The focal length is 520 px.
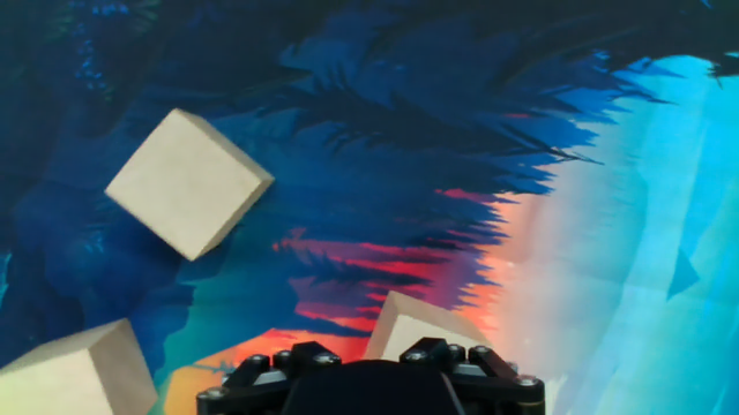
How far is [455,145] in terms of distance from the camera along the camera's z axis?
1.147 feet

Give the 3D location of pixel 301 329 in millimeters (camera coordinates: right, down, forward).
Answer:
(-49, 78, 354)

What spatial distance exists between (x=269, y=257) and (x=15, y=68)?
0.20m

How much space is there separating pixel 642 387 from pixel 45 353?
0.40m

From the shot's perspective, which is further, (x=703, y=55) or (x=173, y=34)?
(x=703, y=55)

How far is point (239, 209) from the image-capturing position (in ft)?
0.97

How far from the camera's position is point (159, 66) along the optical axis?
0.33 metres

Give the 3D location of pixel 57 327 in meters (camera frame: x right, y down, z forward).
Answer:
(-0.208, 0.074, 0.343)

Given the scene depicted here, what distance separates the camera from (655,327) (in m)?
0.37

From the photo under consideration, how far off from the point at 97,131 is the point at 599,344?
1.205 feet

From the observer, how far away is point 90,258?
0.34 metres

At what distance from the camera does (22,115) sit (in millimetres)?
330

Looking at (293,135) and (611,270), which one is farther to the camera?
(611,270)

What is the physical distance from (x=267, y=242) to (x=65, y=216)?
129 mm

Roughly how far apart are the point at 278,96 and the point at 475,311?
0.20 meters

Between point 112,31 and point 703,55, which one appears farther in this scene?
point 703,55

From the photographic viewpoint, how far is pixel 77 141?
13.13 inches

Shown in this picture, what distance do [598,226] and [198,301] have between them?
0.28 m

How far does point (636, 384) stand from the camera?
37.4 cm

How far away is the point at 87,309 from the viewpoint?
34.3 cm

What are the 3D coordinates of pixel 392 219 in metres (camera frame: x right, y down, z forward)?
(0.012, 0.003, 0.351)
